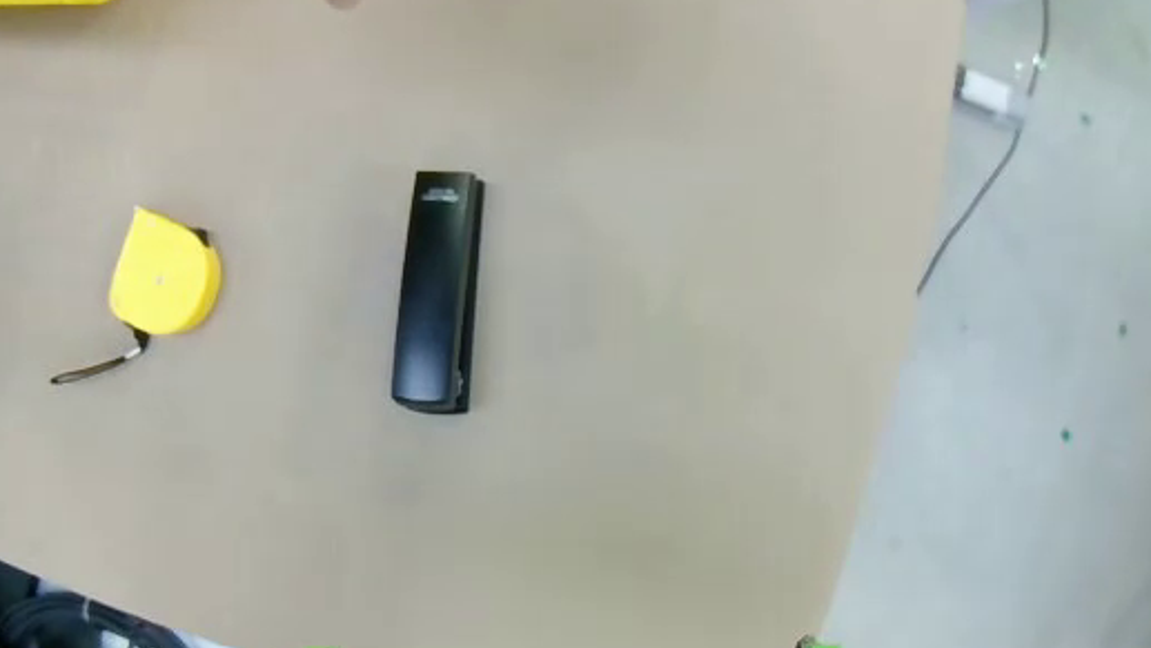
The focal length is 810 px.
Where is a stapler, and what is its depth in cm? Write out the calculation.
Location: (439, 290)
Edge pixels: (429, 413), (445, 173)
Span in pixels = √((445 - 429)² + (413 - 173)²) = 241 px
True span ≈ 11.2 cm
Depth = focal length × true span / span in pixels = 810 × 11.2 / 241 = 37.6 cm
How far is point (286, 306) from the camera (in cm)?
40.6
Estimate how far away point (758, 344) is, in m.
0.41
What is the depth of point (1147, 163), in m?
1.26
